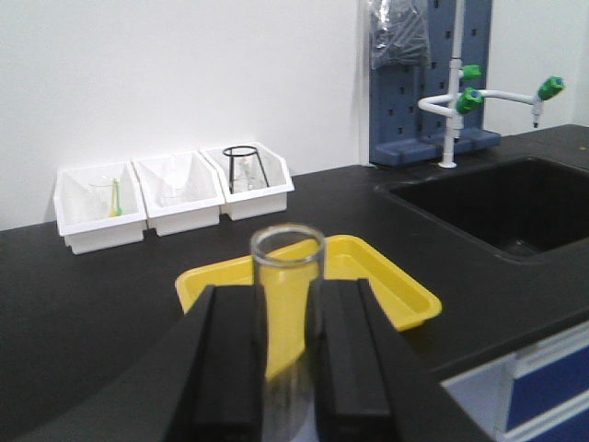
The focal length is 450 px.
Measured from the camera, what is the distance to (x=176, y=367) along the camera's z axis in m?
0.083

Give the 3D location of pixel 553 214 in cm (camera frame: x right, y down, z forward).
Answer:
(72.2, 3.1, 123.1)

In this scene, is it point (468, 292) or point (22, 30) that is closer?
point (468, 292)

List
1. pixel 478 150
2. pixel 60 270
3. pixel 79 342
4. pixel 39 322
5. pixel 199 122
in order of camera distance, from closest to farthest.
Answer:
1. pixel 79 342
2. pixel 39 322
3. pixel 60 270
4. pixel 199 122
5. pixel 478 150

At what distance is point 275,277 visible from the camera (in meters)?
0.112

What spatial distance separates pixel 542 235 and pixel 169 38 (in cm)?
109.8

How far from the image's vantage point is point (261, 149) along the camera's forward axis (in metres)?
1.096

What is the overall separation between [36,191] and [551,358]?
1.020 meters

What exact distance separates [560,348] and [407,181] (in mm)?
547

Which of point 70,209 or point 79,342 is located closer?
point 79,342

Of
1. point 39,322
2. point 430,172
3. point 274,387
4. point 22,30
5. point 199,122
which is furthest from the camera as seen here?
point 430,172

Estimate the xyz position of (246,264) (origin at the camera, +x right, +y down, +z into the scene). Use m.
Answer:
(-0.063, 0.103, 0.747)

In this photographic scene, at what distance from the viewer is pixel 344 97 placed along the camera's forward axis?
4.020ft

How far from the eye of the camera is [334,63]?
3.880ft

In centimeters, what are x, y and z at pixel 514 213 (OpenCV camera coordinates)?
(65.8, 3.1, 131.0)

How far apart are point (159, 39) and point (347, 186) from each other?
55.2cm

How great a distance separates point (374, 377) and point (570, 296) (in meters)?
0.711

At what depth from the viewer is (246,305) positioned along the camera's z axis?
0.358ft

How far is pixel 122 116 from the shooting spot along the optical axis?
3.336 feet

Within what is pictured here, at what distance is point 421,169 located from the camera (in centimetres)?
122.5

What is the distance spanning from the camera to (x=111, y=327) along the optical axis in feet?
2.157

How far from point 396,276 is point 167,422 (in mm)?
657

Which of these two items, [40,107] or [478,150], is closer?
[40,107]
